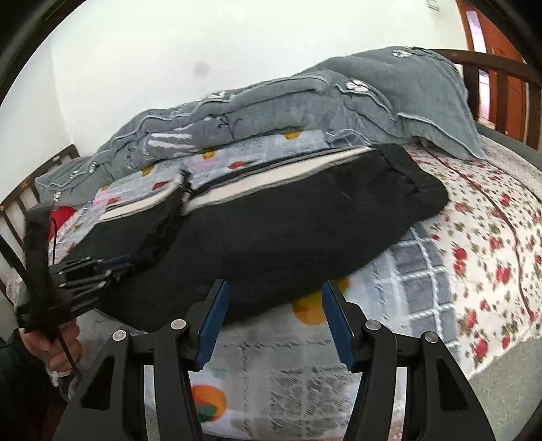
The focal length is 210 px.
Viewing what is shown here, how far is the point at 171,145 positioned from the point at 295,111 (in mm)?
372

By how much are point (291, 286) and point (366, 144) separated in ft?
1.265

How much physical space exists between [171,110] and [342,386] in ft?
2.717

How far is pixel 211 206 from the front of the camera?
0.303 m

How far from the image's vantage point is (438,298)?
0.459 feet

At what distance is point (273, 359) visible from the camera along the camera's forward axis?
5.75 inches

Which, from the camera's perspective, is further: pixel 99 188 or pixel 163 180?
pixel 99 188

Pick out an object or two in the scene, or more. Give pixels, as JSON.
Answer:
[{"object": "bed", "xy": [474, 217]}]

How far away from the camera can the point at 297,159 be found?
32.4 cm

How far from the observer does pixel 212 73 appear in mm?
645

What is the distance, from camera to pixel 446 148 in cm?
30.9

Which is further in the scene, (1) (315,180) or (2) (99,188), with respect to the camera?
(2) (99,188)

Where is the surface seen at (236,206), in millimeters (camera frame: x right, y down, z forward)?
(-54, -34, 289)

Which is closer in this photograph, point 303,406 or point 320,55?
point 303,406

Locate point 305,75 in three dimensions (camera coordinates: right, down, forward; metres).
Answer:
(0.080, -0.420, 0.449)

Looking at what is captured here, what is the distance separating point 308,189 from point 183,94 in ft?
2.655

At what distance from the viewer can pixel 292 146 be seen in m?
0.493

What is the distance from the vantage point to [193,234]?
0.807ft
